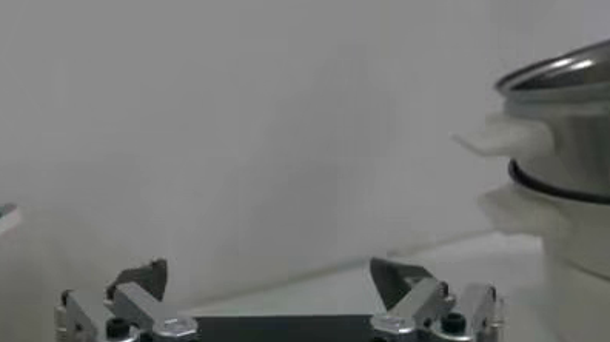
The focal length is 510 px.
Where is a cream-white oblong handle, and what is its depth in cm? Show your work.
Position in the image: (513, 137)
Edge pixels: (468, 132), (553, 140)
Apparent span = √((553 − 468)² + (140 − 132)²) = 85 px
Real span ≈ 6.0 cm
Distance = focal length × real span ÷ apparent span = 510 × 6.0 ÷ 85 = 36.0 cm
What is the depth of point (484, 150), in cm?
34.4
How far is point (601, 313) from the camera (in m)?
0.328
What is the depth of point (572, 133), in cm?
30.7
